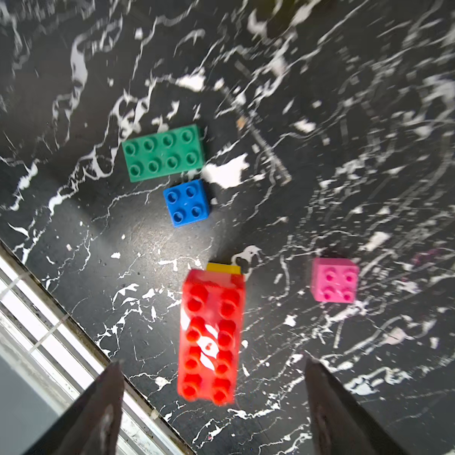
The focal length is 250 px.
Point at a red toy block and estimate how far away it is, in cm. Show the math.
Pixel: (214, 291)
Edge pixels: (203, 398), (216, 271)
Span in the image = sqrt((216 - 203)^2 + (398 - 271)^2) = 128 px
Real span: about 6.6 cm
Distance = focal length * real span / span in the image = 250 * 6.6 / 128 = 12.9 cm
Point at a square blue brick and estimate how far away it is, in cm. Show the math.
Pixel: (186, 198)
Edge pixels: (168, 208), (206, 198)
Span in the image = sqrt((206 - 168)^2 + (208 - 198)^2) = 39 px
Real span: about 3.4 cm
Distance = focal length * real span / span in the image = 250 * 3.4 / 39 = 21.8 cm
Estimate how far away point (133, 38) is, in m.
0.211
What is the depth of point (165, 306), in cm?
26.3
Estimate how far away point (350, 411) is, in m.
0.073
